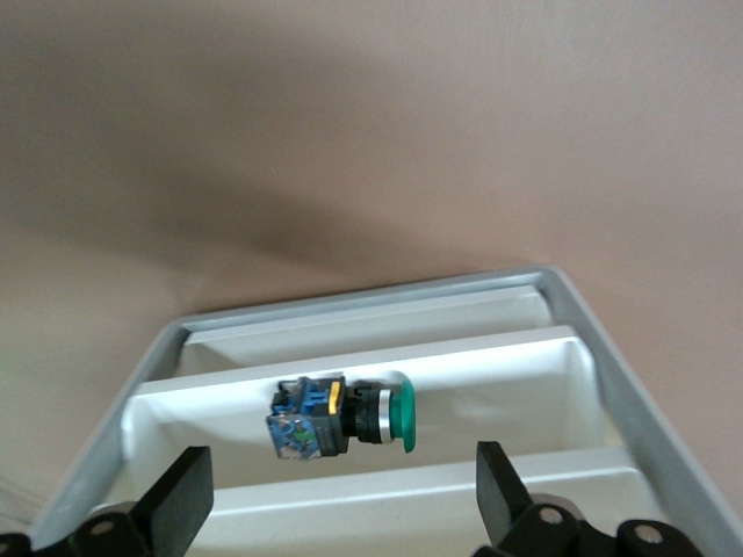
**Question:** Fingertips to the green-capped button at (343,419): how far in centimeters? Leave out the unit.
**Answer:** 7.5

